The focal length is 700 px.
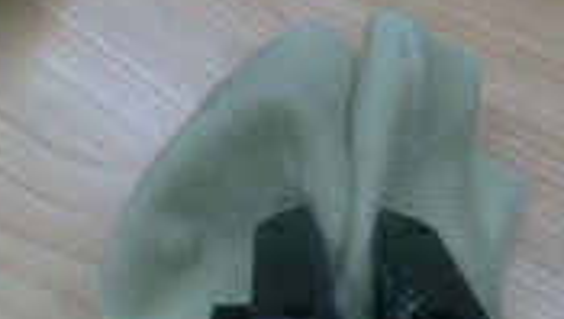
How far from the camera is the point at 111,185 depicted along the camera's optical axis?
13.9 cm

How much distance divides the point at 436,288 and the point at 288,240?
0.071 ft

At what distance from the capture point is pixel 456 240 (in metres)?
0.113

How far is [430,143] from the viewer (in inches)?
4.68

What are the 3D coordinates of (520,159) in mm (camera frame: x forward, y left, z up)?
(146, -49, 0)

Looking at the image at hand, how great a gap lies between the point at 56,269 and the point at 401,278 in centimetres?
7.3

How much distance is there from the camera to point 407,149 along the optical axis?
0.114m

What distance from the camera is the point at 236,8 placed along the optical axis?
6.28 inches

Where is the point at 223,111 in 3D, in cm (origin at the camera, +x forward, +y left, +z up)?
(10.7, 0.9, 0.7)

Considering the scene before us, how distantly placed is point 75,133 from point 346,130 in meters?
0.061

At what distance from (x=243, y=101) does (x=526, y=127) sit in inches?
2.81

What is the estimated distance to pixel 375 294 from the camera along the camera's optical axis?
9.2 centimetres

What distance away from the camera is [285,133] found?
4.27 inches

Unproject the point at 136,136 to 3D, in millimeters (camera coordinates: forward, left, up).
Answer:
(144, 30, 4)

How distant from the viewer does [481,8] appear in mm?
163

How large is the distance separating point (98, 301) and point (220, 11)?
7.0cm

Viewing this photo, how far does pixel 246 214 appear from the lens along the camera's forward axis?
0.383ft
